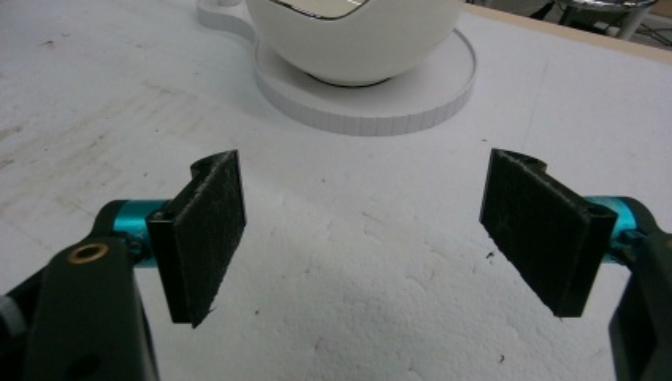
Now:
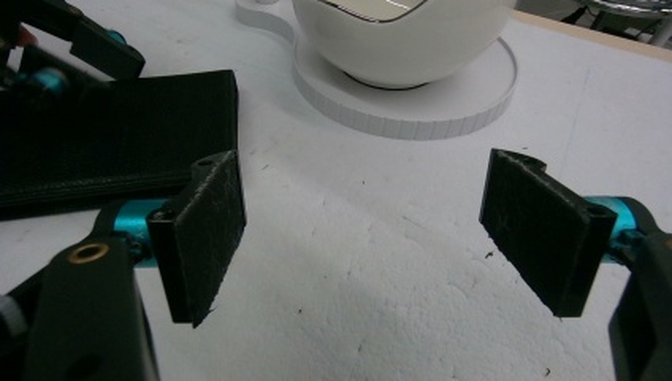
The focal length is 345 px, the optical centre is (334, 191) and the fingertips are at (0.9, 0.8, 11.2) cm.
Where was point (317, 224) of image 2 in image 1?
[276, 224]
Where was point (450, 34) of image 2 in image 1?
[402, 28]
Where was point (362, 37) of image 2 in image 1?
[317, 36]
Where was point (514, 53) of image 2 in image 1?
[472, 44]
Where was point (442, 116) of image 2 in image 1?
[403, 111]
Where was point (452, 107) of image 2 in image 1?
[412, 101]
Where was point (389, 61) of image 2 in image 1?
[346, 59]
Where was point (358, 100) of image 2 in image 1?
[319, 99]
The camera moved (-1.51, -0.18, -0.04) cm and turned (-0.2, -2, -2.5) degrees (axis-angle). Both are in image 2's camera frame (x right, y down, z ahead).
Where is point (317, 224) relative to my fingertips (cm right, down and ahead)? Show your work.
Match in image 1: (276, 224)
Lens distortion: small
With the camera's turn undone = (276, 224) rotated by (0.2, 2, 2.5) degrees = (287, 220)
Disparity in x = 287 - 317 = -30 px
Pixels from centre = 287 - 334 = -47 px
Depth = (focal length * move right - pixels from centre * move ahead) / disparity = (345 * (-1.51) - (-47) * (-0.04)) / (-30) = (-520.95 - 1.88) / (-30) = -522.83 / (-30) = 17.4 cm
Right of the camera = (x - centre x) * depth / focal length = (317 - 334) * 17.4 / 345 = -0.9 cm
Down from the camera = (y - centre y) * depth / focal length = (224 - 191) * 17.4 / 345 = 1.7 cm
From the fingertips = (right, down, depth) - fingertips = (-0.9, 1.7, 17.4) - (0.9, 0.8, 11.2) = (-1.8, 0.9, 6.2) cm
Is that point where the fingertips would close? no
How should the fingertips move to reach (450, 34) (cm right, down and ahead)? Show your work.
Match in image 1: (402, 28)
Lens distortion: small
With the camera's turn undone = (402, 28) rotated by (0.2, 2, 2.5) degrees = (422, 29)
Disparity in x = 422 - 450 = -28 px
Pixels from centre = 422 - 334 = 88 px
Depth = (focal length * move right - pixels from centre * move ahead) / disparity = (345 * (-1.51) - 88 * (-0.04)) / (-28) = (-520.95 - (-3.52)) / (-28) = -517.43 / (-28) = 18.5 cm
Right of the camera = (x - centre x) * depth / focal length = (450 - 334) * 18.5 / 345 = 6.2 cm
Down from the camera = (y - centre y) * depth / focal length = (34 - 191) * 18.5 / 345 = -8.4 cm
From the fingertips = (right, down, depth) - fingertips = (6.2, -8.4, 18.5) - (0.9, 0.8, 11.2) = (5.3, -9.2, 7.3) cm
Is that point where the fingertips would close? no
